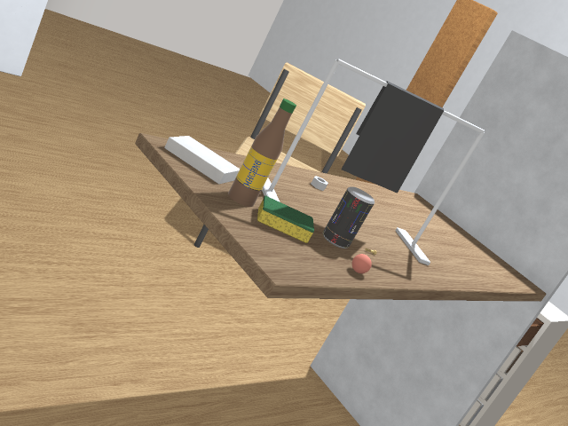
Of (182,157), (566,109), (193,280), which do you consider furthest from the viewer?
(193,280)

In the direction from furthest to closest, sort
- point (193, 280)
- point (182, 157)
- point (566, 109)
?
point (193, 280) > point (566, 109) > point (182, 157)

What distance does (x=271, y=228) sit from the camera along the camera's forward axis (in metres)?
1.32

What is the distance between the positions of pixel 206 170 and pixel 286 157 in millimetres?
181

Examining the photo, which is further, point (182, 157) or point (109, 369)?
point (109, 369)

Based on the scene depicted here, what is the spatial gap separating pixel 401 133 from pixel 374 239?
264 millimetres

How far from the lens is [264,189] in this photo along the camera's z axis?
4.859 feet

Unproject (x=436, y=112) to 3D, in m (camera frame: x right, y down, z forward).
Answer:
(0.346, -0.229, 1.481)

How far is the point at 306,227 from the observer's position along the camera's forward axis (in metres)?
1.33

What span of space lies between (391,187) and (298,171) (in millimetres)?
324

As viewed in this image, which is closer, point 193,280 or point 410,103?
point 410,103

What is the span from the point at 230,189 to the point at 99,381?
846 mm

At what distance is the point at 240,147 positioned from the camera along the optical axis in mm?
2902

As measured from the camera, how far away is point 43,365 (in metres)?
1.84

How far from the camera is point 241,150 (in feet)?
9.43

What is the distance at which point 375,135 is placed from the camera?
4.828 feet

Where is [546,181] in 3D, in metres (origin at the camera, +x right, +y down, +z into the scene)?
(0.770, -0.093, 1.907)

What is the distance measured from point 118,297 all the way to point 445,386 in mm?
1141

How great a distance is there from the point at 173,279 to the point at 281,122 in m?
1.41

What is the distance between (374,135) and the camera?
1.47 m

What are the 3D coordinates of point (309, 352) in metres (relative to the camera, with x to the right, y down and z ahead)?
(0.099, 0.548, 2.568)

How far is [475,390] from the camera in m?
2.00
